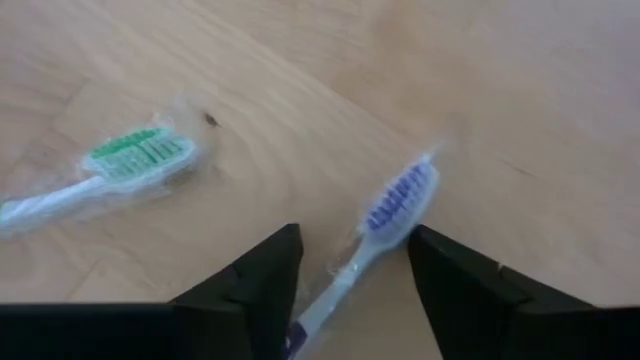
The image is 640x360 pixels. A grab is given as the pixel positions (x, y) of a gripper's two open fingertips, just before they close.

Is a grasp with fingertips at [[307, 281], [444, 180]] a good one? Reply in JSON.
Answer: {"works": false, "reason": "slips"}

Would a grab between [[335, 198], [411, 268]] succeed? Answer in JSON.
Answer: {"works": true}

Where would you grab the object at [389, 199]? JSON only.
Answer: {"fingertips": [[308, 179], [447, 280]]}

